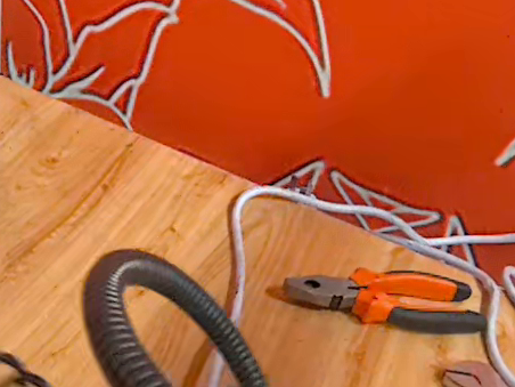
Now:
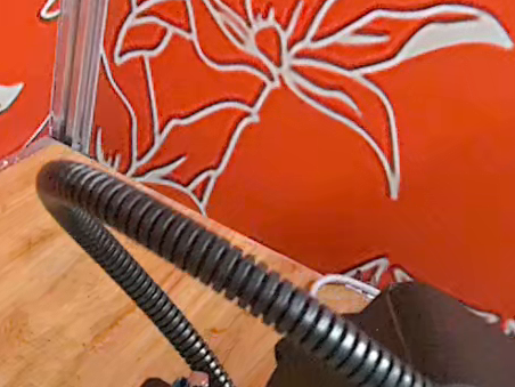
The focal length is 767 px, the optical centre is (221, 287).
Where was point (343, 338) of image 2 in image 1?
moved
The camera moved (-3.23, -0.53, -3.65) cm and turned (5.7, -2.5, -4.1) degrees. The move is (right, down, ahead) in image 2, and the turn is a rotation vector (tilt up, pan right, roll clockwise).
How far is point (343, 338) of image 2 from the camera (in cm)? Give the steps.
In image 1: it moved, so can't triangulate
Depth by eye ≈ 13.6 cm
